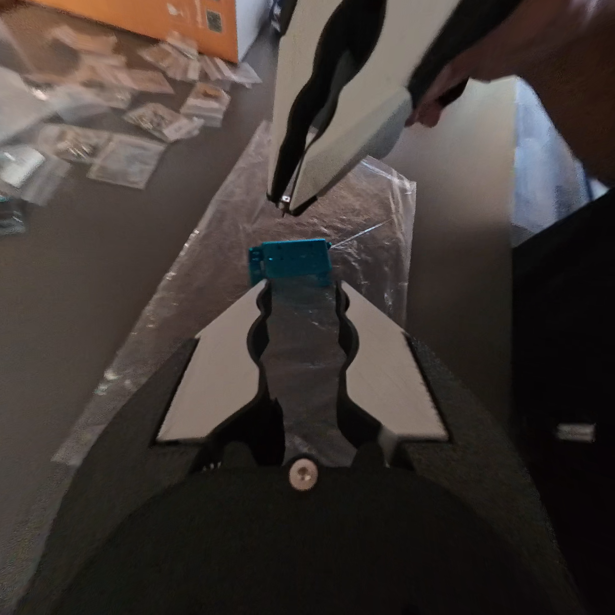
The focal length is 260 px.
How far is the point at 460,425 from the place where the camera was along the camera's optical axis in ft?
0.213

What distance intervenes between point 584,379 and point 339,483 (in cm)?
18.3

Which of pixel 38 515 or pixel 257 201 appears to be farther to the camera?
pixel 257 201

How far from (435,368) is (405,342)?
1.3 centimetres

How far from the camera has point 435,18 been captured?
0.087m

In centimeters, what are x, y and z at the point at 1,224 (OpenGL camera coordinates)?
(-20.0, 5.4, -16.9)

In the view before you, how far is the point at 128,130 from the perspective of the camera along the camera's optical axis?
230mm

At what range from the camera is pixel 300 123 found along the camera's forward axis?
0.385ft

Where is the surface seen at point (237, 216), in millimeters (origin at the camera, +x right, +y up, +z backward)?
(-58, 75, -212)

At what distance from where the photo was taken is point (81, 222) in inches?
7.23

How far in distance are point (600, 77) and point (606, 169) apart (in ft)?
0.337

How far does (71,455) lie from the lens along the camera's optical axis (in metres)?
0.129

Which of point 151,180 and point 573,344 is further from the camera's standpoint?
point 151,180

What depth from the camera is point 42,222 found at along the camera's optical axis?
0.178m

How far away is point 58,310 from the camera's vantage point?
0.156 metres

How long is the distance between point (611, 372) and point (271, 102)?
36.5 centimetres

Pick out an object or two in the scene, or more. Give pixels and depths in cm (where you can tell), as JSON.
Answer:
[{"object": "orange cardboard box", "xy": [186, 26], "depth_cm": 28.0}, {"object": "clear crinkled plastic bag", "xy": [369, 213]}, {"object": "dark grey table", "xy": [100, 266], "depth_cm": 17.3}, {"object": "small blue perforated metal bracket", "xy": [289, 261], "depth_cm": 16.4}, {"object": "tiny silver screw", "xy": [284, 199], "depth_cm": 13.3}]

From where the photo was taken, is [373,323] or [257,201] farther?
[257,201]
